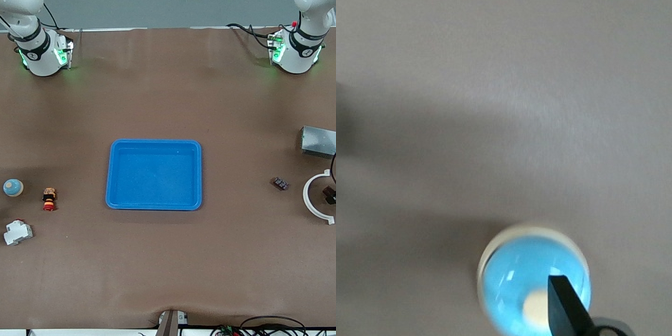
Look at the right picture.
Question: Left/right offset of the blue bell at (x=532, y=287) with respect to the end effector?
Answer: It's 4.6 cm to the right.

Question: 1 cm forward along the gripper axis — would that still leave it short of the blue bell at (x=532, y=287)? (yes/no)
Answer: yes

